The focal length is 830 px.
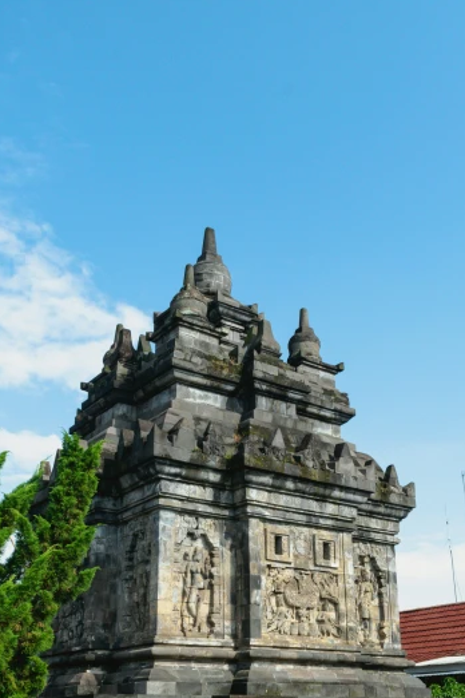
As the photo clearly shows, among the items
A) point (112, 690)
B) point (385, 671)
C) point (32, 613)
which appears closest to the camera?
point (32, 613)

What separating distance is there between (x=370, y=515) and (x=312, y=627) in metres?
3.18

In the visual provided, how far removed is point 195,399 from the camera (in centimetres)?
1445

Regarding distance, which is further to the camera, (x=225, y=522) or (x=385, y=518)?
(x=385, y=518)

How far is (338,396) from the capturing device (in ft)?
54.3

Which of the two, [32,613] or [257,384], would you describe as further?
[257,384]

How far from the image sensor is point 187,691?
11.0 meters

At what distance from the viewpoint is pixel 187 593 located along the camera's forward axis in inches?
476

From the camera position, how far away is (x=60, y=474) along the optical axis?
9962mm

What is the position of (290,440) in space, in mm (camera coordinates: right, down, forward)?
(995, 1569, 14027)

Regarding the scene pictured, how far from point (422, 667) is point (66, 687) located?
1279 cm

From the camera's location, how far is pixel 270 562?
41.5 feet

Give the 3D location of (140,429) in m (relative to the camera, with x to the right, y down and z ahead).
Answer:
(-1.45, 1.29, 13.05)

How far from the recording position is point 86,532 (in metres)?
9.51

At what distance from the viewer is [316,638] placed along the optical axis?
12.7 meters

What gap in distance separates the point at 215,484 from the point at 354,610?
328 centimetres

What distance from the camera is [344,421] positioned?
1642 cm

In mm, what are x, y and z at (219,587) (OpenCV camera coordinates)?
(-195, 3632, 12342)

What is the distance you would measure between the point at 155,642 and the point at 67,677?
2047 millimetres

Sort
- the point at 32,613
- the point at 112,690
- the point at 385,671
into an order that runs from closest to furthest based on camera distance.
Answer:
the point at 32,613 → the point at 112,690 → the point at 385,671

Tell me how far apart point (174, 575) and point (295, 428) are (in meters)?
3.95

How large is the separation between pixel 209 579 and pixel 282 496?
5.95 feet

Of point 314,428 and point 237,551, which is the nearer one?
point 237,551
